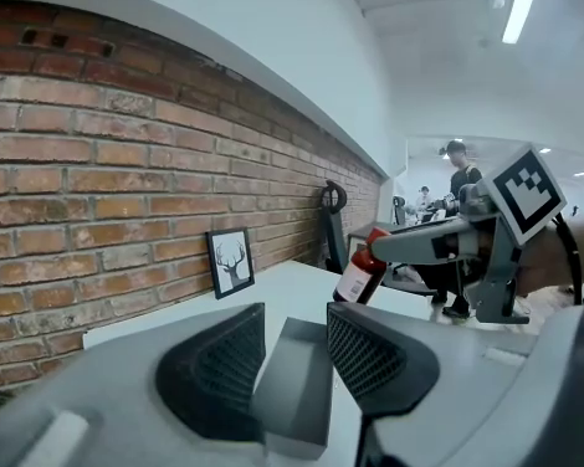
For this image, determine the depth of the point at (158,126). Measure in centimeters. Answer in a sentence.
The depth of the point at (158,126) is 35.1 centimeters.
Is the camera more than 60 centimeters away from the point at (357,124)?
yes
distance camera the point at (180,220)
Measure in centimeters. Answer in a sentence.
The estimated depth of the point at (180,220) from the camera is 45.8 centimeters.
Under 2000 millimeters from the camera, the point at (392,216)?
no
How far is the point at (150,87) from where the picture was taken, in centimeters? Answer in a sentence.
The range from the camera to the point at (150,87) is 30.3 centimeters.
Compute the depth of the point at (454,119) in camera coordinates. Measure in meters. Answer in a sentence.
Seen from the camera, the point at (454,119) lies at a depth of 1.917 meters.
